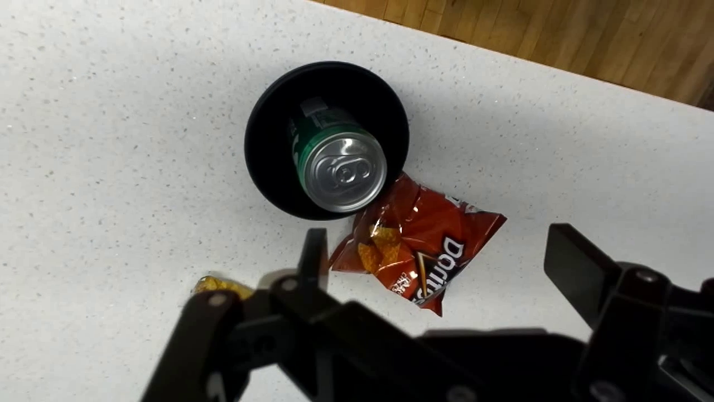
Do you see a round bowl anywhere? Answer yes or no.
yes

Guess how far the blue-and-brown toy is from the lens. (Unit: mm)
not found

